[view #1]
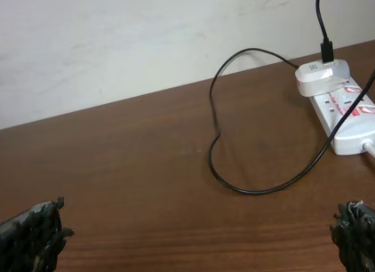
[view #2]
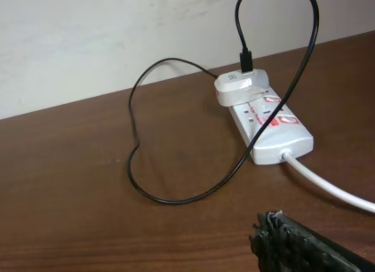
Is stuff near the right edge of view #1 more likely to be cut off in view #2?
no
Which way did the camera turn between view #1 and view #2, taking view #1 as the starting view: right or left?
right
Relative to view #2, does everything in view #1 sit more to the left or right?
right
